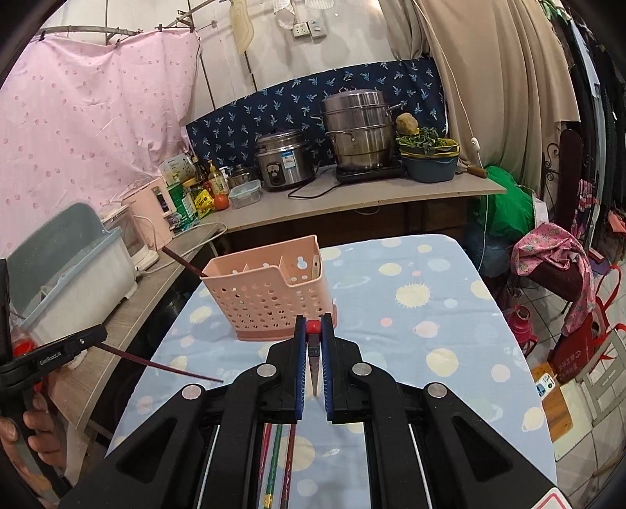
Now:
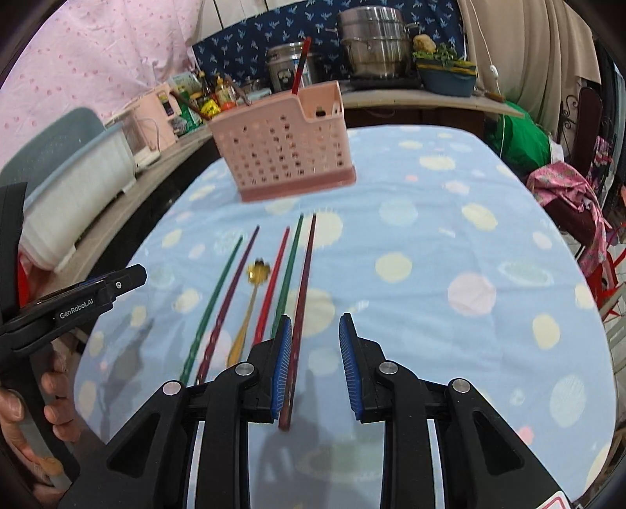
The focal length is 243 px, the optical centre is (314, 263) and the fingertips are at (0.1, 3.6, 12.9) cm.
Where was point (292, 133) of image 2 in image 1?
[276, 296]
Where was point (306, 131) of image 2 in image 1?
[289, 294]
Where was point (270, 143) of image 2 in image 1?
[257, 301]
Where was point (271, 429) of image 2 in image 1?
out of view
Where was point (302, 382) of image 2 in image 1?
[293, 499]
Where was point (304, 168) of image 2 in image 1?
[289, 321]
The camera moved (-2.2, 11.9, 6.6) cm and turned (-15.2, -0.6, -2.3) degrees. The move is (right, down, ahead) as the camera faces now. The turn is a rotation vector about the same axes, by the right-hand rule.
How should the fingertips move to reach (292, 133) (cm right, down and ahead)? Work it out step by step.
Match in image 1: (276, 296)
Lens distortion: too large to triangulate
Depth: about 28.0 cm
Right of the camera: about -2.9 cm
Down from the camera: about -16.7 cm
From the fingertips = (right, down, depth) - fingertips = (-2.9, -16.7, 28.0) - (0.1, 3.6, 12.9) = (-3.0, -20.3, 15.1) cm
Between the fingers? no
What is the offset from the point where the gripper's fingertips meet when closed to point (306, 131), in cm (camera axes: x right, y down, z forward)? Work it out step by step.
Match in image 1: (289, 294)
Lens distortion: too large to triangulate
Depth: about 27.8 cm
Right of the camera: about -1.0 cm
Down from the camera: about -16.8 cm
From the fingertips = (right, down, depth) - fingertips = (-1.0, -16.8, 27.8) - (0.1, 3.6, 12.9) = (-1.1, -20.4, 14.9) cm
Between the fingers? no
